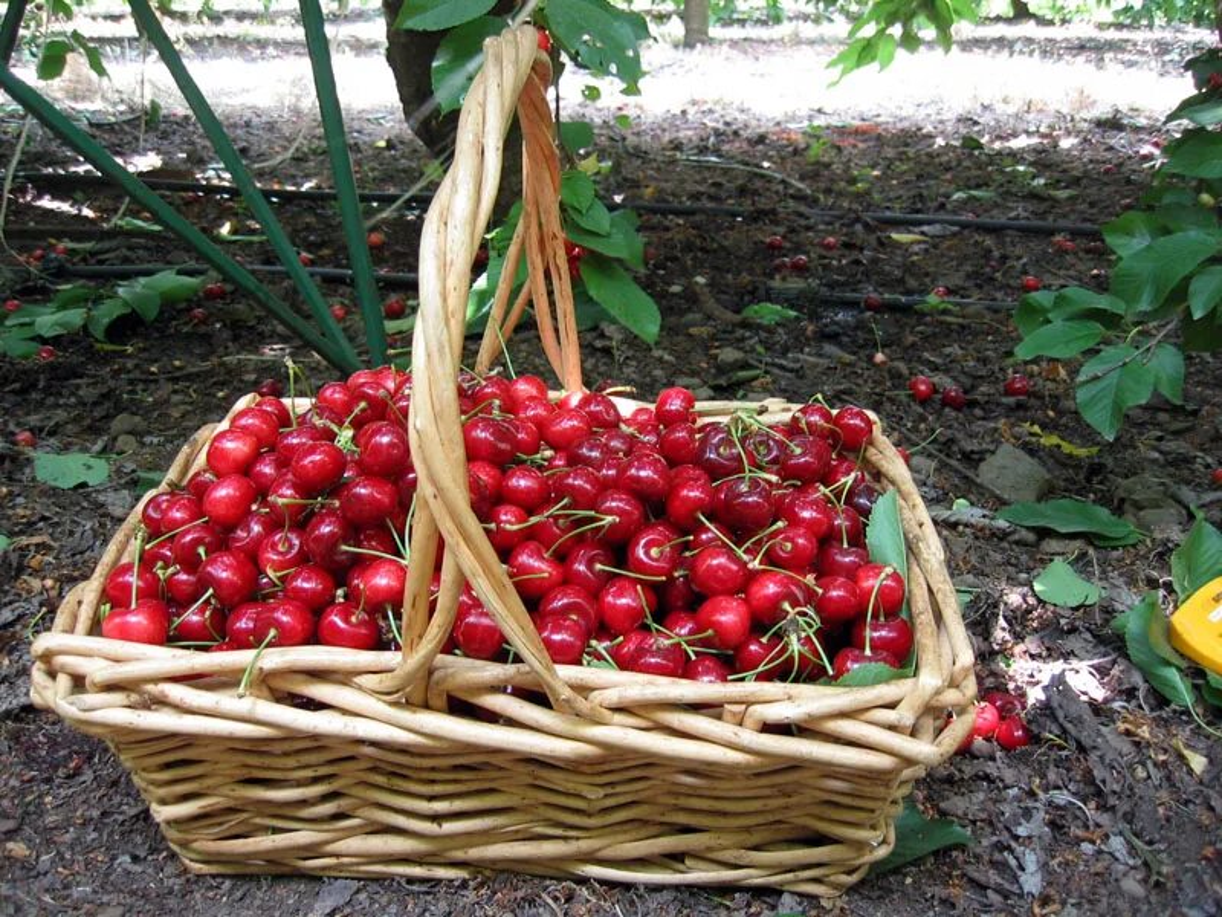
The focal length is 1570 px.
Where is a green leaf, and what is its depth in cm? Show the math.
Location: (1071, 518)
Endpoints: (999, 509), (1140, 532)
Apparent size = √((1140 − 999)² + (532 − 509)²) = 143 px
Physical size ≈ 8.6 cm
Distance = focal length × physical size ÷ apparent size = 1570 × 8.6 ÷ 143 = 94.4 cm
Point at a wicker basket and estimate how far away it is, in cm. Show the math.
Location: (521, 754)
Endpoints: (71, 601), (964, 731)
Apparent size = √((964 − 71)² + (731 − 601)²) = 902 px
Physical size ≈ 37.7 cm
Distance = focal length × physical size ÷ apparent size = 1570 × 37.7 ÷ 902 = 65.6 cm
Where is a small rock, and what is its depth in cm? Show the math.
Location: (1015, 476)
Endpoints: (981, 462), (1050, 489)
Apparent size = √((1050 − 981)² + (489 − 462)²) = 74 px
Physical size ≈ 4.8 cm
Distance = focal length × physical size ÷ apparent size = 1570 × 4.8 ÷ 74 = 101.8 cm
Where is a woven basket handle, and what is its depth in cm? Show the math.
Location: (446, 344)
Endpoints: (422, 699), (507, 32)
Apparent size = √((507 − 422)² + (699 − 32)²) = 672 px
Physical size ≈ 26.5 cm
Distance = focal length × physical size ÷ apparent size = 1570 × 26.5 ÷ 672 = 61.9 cm
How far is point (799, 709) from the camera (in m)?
0.63
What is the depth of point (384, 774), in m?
0.67
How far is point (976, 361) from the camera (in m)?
1.20
